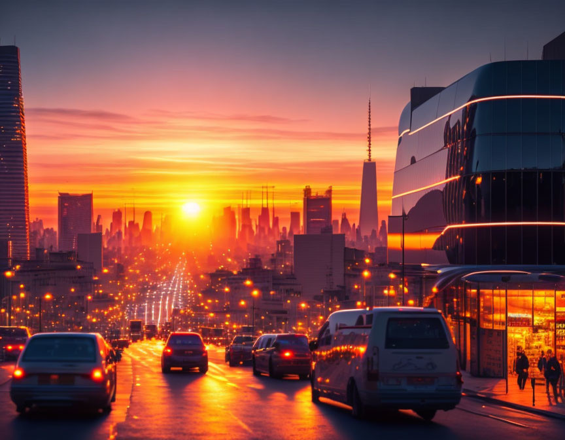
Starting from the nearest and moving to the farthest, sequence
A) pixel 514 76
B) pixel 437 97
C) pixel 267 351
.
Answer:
pixel 267 351
pixel 514 76
pixel 437 97

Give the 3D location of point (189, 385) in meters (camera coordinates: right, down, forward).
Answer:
(-2.96, 5.26, 28.89)

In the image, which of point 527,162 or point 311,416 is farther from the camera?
point 527,162

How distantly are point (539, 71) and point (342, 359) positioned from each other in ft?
122

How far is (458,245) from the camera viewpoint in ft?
192

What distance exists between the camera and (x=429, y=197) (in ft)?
223

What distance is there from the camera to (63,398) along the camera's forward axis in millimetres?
18016

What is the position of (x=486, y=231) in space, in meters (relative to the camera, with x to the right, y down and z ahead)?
(12.53, 0.70, 56.03)

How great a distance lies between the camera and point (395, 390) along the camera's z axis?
1870 centimetres

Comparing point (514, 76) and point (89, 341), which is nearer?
point (89, 341)

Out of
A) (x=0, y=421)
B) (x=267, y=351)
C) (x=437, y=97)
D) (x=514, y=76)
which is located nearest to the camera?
(x=0, y=421)

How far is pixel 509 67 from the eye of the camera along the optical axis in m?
53.8

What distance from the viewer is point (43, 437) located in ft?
50.7

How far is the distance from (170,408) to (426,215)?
49.7 meters

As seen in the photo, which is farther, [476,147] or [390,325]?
[476,147]

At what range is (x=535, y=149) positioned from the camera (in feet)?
177

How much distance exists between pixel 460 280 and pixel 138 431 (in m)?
35.9

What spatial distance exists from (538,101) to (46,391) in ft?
138

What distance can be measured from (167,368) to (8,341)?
1396cm

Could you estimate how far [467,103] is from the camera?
184ft

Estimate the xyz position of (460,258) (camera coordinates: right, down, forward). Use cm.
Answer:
(1134, 244, 5819)

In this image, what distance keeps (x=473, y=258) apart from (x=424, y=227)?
12191 mm

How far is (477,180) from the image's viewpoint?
55844 mm
